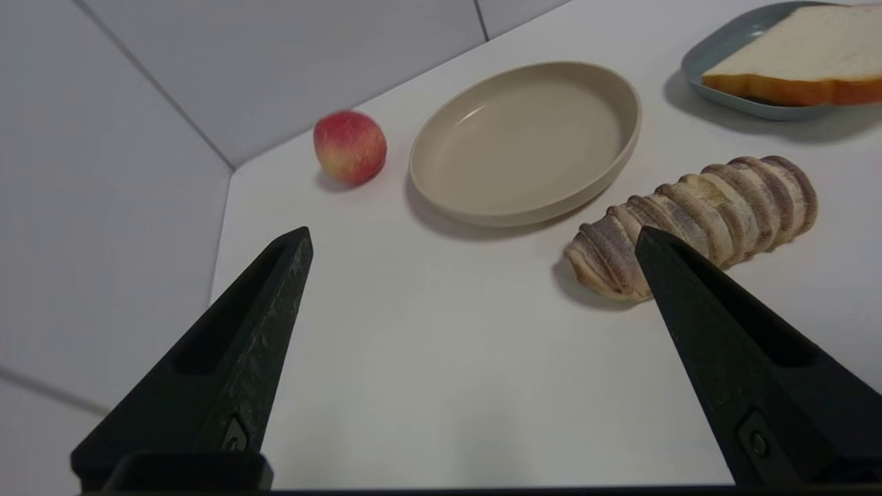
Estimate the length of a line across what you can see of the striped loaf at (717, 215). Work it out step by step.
True size ~ 14.7 cm
Opposite edges: (578, 280), (806, 175)
Size in pixels = sqrt((806 - 578)**2 + (280 - 175)**2) = 251 px
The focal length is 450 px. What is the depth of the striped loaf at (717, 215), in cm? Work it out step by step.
Depth = focal length * true size / size in pixels = 450 * 14.7 / 251 = 26.4 cm
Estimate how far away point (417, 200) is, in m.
0.440
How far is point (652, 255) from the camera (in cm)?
11.3
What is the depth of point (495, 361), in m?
0.304
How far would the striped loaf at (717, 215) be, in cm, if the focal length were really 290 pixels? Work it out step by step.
Depth = focal length * true size / size in pixels = 290 * 14.7 / 251 = 17.0 cm
